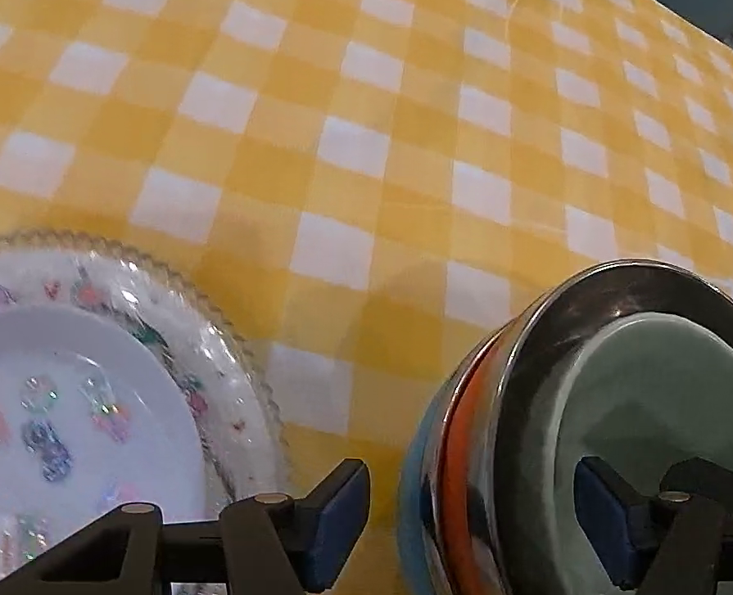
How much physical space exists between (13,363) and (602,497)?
16.5 cm

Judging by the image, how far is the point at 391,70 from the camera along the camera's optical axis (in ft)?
0.957

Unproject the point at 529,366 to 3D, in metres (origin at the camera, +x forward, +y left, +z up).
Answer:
(0.125, -0.034, -0.014)

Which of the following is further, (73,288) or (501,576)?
(73,288)

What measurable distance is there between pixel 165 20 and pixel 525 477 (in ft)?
0.829

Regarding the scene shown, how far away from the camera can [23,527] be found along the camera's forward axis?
0.464ft

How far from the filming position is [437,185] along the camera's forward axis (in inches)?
10.57

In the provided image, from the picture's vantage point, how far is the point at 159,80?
0.241 m

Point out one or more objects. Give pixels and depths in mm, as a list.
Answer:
- checked tablecloth (305,66): 272 mm

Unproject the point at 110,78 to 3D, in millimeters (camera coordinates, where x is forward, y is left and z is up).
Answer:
(232, 111, 92)

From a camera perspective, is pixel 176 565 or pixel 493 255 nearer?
pixel 176 565

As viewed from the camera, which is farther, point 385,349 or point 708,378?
point 385,349

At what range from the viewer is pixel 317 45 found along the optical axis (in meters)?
0.281

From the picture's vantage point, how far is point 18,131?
20.7 cm

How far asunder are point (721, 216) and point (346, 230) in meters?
0.265

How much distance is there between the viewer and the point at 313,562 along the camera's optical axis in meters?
0.097

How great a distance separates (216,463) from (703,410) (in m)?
0.144

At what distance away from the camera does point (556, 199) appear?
29.3 centimetres
